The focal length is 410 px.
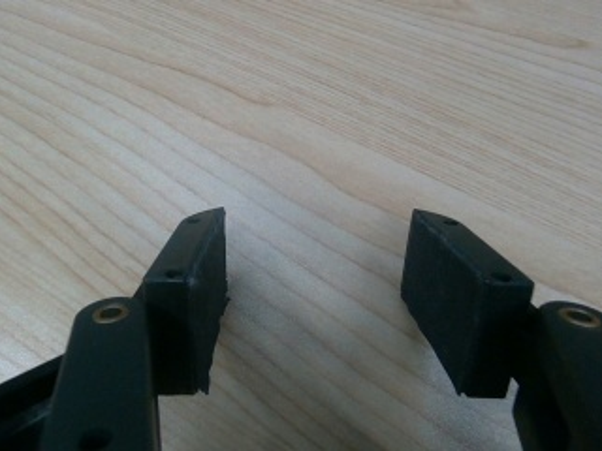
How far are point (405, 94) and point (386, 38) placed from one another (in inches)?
1.27

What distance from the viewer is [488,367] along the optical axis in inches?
2.83

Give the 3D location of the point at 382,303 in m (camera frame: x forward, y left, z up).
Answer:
(0.108, -0.021, -0.020)

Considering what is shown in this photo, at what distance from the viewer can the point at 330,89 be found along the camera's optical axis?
0.15 meters

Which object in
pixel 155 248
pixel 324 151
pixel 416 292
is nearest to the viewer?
pixel 416 292

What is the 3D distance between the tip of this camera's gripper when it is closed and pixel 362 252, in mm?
15

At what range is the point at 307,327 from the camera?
0.340 ft

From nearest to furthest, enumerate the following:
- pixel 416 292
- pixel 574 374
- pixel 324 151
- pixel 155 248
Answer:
pixel 574 374, pixel 416 292, pixel 155 248, pixel 324 151

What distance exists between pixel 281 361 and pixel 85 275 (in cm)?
5.8

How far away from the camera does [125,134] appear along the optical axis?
0.13 meters

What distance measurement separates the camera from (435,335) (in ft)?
0.27

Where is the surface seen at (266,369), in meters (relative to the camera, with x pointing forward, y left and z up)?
(0.098, 0.008, -0.035)

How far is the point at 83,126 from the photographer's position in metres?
0.13

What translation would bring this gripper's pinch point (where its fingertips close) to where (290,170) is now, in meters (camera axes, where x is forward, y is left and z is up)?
(0.016, 0.005, 0.024)

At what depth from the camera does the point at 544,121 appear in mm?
144

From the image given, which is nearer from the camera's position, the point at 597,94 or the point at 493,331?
the point at 493,331

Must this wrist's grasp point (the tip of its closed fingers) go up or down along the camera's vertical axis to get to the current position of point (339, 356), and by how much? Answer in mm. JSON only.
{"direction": "down", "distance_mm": 25}

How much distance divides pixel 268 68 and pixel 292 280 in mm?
86

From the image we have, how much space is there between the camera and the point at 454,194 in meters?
0.13

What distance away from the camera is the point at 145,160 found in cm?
12.8

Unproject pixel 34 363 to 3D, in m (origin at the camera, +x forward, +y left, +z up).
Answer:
(0.095, 0.065, -0.034)

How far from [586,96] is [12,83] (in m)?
0.21

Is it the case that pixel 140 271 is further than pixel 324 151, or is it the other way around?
pixel 324 151

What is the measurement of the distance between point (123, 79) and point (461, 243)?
13.0 centimetres

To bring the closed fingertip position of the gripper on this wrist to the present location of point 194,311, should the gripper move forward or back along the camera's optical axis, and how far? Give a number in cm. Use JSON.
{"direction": "back", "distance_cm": 4.6}

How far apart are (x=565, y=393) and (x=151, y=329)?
2.36 inches

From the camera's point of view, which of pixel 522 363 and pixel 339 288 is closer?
pixel 522 363
